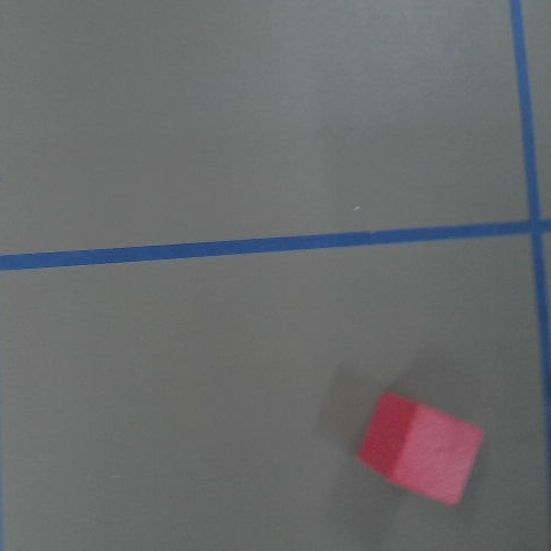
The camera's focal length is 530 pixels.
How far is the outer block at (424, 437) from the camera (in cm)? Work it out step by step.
Actual size ≈ 5.3 cm
Edge pixels: (405, 487), (436, 409)
Size in the image = √((436 − 405)² + (487 − 409)²) = 84 px
Distance = focal length × actual size ÷ size in the image = 530 × 5.3 ÷ 84 = 33.4 cm
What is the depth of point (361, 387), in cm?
38.5
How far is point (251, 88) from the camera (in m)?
0.380
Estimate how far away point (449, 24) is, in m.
0.405
